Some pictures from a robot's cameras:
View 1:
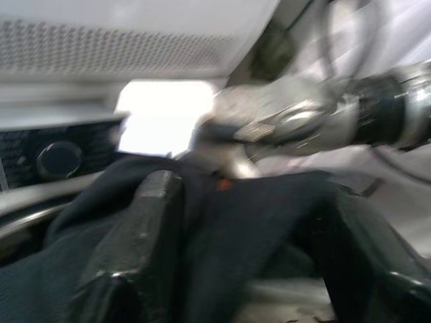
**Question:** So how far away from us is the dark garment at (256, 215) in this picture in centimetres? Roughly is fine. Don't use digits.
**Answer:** Eight centimetres.

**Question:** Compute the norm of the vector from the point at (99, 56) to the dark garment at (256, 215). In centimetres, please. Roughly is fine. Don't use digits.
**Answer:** Twenty-five centimetres.

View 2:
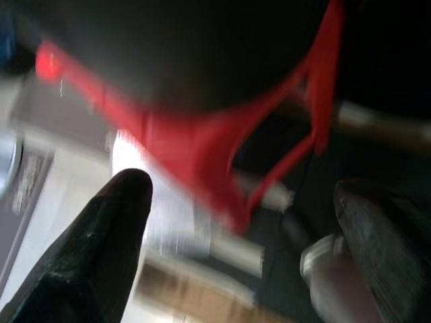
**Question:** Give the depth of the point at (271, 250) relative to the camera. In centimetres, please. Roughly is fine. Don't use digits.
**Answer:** Sixty-eight centimetres.

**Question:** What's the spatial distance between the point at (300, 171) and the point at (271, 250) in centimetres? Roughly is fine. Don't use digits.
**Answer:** Twenty-one centimetres.

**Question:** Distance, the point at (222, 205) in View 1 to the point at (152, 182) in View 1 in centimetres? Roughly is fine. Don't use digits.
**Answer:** Three centimetres.

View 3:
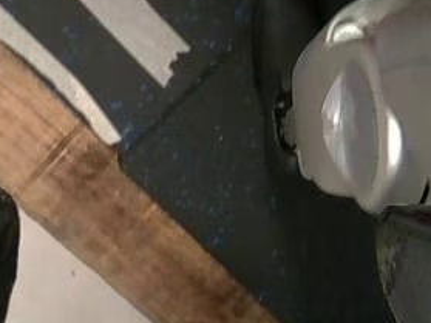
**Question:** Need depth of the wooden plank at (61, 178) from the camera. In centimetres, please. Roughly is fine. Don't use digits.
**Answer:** Sixty-seven centimetres.

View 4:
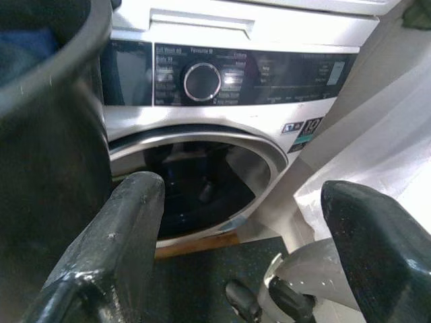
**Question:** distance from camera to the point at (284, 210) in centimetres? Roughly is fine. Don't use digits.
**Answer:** Eighty-seven centimetres.

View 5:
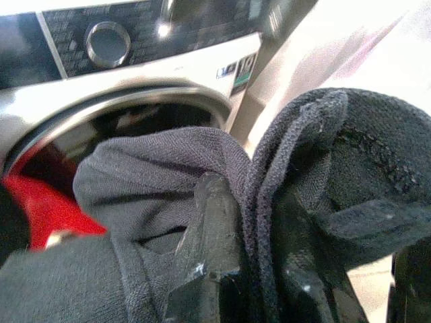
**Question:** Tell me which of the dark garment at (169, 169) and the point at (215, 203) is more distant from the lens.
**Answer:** The dark garment at (169, 169).

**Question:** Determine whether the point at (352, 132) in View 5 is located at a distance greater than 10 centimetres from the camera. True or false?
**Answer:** False.

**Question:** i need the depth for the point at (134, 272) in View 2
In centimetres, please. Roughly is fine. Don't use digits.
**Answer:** Eight centimetres.

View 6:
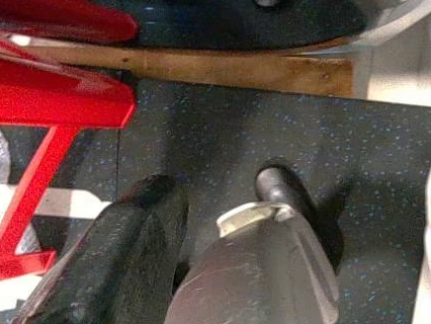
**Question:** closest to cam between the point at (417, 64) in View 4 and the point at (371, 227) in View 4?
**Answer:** The point at (371, 227) in View 4.

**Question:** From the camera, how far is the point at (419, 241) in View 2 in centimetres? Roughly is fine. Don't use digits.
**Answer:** Six centimetres.

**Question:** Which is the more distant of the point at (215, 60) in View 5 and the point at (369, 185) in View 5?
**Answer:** The point at (215, 60) in View 5.

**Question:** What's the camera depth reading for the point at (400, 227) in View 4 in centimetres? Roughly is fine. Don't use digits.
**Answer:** Six centimetres.

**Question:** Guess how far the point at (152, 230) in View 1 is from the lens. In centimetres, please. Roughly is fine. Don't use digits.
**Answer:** Six centimetres.

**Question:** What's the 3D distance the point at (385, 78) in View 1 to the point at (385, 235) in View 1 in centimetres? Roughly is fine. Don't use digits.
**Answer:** Seventeen centimetres.

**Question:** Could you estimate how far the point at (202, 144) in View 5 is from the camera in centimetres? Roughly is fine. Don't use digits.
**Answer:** Ten centimetres.

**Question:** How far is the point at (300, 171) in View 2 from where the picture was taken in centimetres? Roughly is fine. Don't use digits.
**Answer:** Sixty-seven centimetres.

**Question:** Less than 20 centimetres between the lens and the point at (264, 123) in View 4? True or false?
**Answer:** False.

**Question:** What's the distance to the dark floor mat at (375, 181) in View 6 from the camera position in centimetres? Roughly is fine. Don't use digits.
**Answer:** Fifty-eight centimetres.

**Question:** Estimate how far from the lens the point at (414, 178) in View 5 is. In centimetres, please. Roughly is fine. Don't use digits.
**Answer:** Seven centimetres.

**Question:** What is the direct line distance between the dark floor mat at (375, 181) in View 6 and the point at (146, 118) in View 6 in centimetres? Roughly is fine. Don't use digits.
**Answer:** Thirty-six centimetres.

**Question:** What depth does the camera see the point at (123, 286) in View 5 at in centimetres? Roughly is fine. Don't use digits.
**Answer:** Ten centimetres.

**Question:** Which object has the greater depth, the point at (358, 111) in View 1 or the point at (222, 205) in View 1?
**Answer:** The point at (358, 111) in View 1.

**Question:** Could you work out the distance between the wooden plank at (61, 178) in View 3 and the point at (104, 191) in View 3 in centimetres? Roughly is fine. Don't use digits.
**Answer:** Five centimetres.

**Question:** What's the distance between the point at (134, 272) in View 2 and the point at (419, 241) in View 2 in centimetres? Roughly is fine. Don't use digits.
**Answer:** Seven centimetres.

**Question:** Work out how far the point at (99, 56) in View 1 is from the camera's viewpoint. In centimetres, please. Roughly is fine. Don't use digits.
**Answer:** Twenty-six centimetres.

